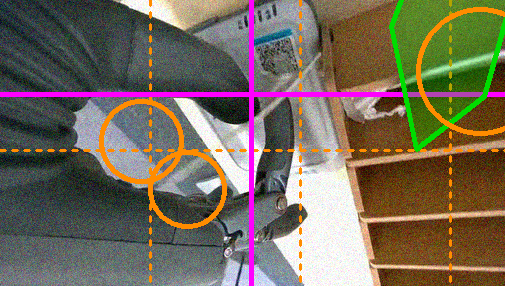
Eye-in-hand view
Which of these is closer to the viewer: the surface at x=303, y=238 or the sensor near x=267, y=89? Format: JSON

{"answer": "sensor near x=267, y=89"}

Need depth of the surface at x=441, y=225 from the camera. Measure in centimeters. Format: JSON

{"answer_cm": 12}

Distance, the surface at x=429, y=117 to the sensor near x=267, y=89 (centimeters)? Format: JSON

{"answer_cm": 8}

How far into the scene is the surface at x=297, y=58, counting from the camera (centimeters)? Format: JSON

{"answer_cm": 13}

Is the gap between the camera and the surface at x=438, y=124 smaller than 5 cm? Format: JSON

{"answer": false}

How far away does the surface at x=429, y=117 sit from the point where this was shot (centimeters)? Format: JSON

{"answer_cm": 10}

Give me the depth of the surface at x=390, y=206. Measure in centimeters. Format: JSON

{"answer_cm": 11}

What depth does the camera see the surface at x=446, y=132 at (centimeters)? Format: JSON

{"answer_cm": 10}

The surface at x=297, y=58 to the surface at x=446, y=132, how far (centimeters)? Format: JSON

{"answer_cm": 7}

